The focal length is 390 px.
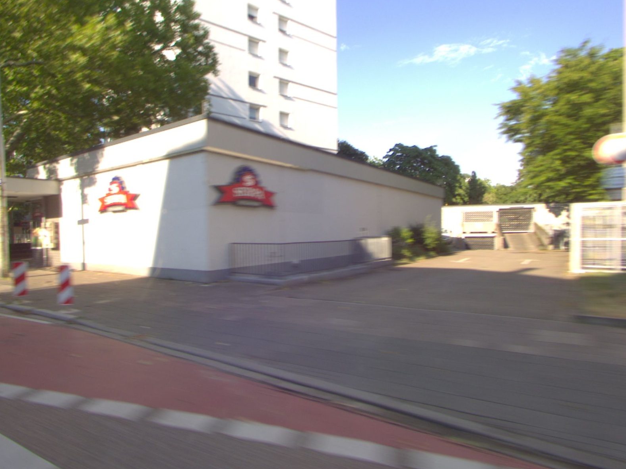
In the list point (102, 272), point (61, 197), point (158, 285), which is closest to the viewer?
point (158, 285)

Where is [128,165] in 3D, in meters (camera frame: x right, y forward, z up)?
(-6.15, 12.70, 2.23)

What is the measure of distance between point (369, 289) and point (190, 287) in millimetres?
4669

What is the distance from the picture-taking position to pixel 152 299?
28.0ft

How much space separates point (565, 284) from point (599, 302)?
13.6 ft

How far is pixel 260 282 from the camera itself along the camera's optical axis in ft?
34.2

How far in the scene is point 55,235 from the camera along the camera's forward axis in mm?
15543

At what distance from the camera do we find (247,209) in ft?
39.1

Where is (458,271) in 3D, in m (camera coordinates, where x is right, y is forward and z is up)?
(5.57, 15.26, -1.37)

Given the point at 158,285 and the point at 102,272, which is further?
the point at 102,272

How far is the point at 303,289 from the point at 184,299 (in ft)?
9.88

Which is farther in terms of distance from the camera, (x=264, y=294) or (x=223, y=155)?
(x=223, y=155)

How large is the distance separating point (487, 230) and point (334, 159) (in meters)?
29.1

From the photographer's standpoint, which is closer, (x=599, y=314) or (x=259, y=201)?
(x=599, y=314)

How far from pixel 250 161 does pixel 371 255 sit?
653 centimetres

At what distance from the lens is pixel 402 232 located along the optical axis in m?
19.9

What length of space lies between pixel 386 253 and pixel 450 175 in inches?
2066

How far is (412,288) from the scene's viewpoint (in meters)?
10.3

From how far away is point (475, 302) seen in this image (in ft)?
26.3

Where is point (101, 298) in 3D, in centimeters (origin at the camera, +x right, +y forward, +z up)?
(-487, 870, -142)

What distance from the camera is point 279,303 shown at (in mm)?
8081

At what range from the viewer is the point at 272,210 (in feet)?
42.3

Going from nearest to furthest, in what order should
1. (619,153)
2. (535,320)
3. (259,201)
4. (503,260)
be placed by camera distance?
1. (535,320)
2. (619,153)
3. (259,201)
4. (503,260)
